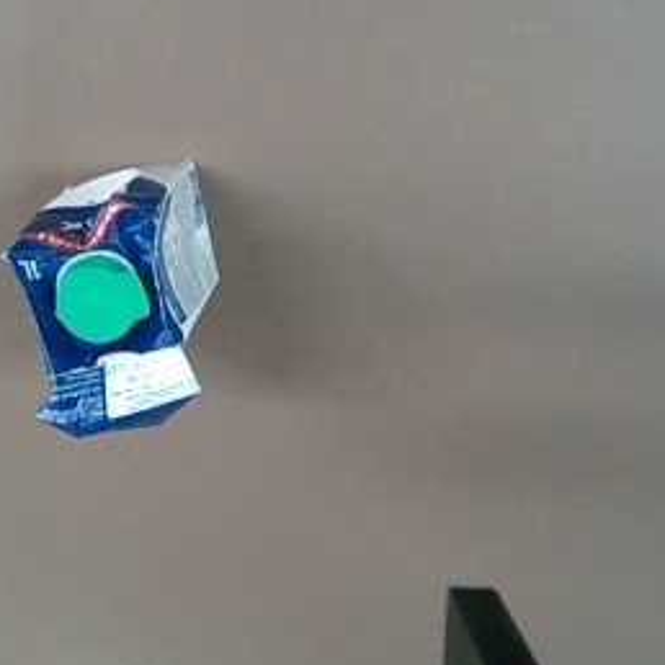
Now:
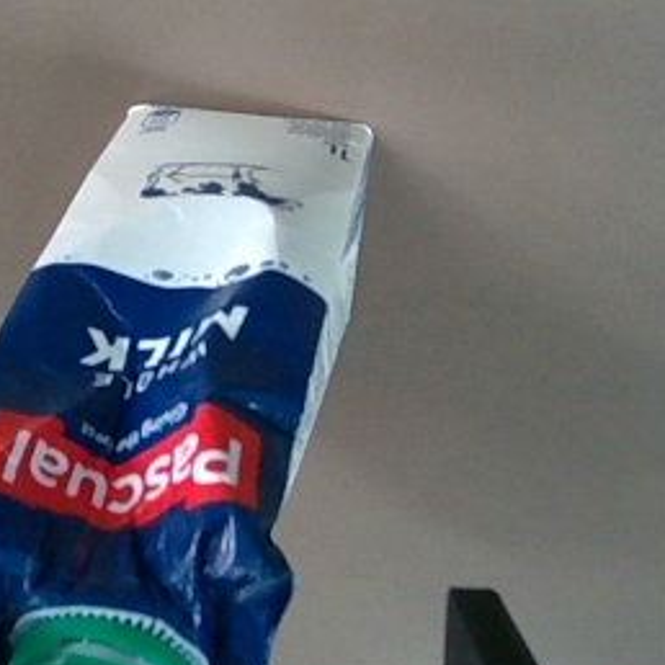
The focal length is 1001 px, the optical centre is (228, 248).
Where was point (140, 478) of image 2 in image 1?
[95, 238]
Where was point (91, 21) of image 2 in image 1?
[31, 151]
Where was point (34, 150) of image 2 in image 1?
[17, 235]
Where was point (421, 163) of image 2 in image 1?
[226, 173]
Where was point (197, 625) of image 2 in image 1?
[125, 251]
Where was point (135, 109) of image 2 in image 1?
[66, 191]
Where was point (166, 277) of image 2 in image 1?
[93, 203]
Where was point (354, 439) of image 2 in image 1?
[251, 358]
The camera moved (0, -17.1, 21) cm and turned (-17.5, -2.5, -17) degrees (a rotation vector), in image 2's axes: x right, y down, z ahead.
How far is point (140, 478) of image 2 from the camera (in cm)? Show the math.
Match in image 1: (95, 238)
Lens distortion: small
Without the rotation = (95, 238) rotated by (17.5, 2.5, 17) degrees = (189, -108)
Parallax in y = -108 - 478 = -586 px
Pixels from centre = -108 - 248 = -356 px
Depth = (focal length × move down - pixels from centre × move ahead) / parallax = (1001 × (-17.1) - (-356) × 21) / (-586) = (-17117.1 - (-7476)) / (-586) = -9641.1 / (-586) = 16.5 cm
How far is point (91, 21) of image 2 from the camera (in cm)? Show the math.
Match in image 1: (31, 151)
Lens distortion: small
Without the rotation = (31, 151) rotated by (17.5, 2.5, 17) degrees = (148, -225)
Parallax in y = -225 - 21 = -246 px
Pixels from centre = -225 - 248 = -473 px
Depth = (focal length × move down - pixels from centre × move ahead) / parallax = (1001 × (-17.1) - (-473) × 21) / (-246) = (-17117.1 - (-9933)) / (-246) = -7184.1 / (-246) = 29.2 cm
